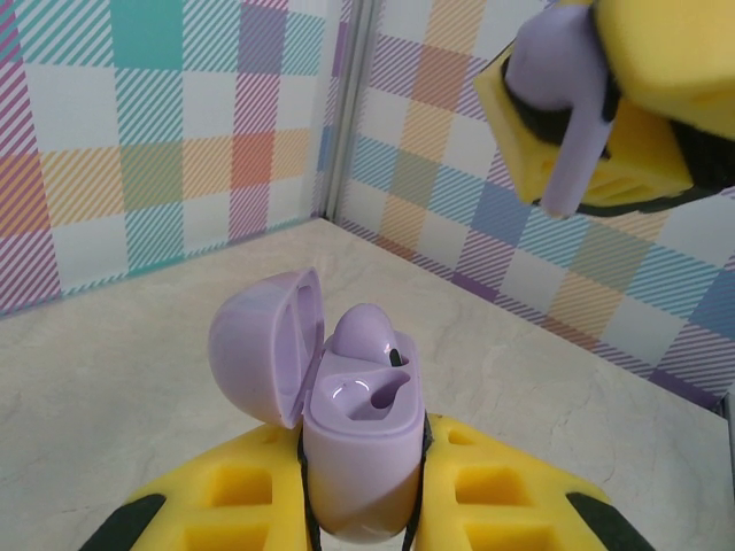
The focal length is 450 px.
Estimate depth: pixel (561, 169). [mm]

About 75 mm

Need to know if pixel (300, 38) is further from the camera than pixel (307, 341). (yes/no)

Yes

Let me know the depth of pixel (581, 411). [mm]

About 542 mm

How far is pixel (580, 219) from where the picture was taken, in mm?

About 689 mm

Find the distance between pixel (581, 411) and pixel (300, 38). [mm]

About 668 mm

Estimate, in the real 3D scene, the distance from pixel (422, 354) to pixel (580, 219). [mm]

About 338 mm

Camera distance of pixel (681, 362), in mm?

About 663 mm

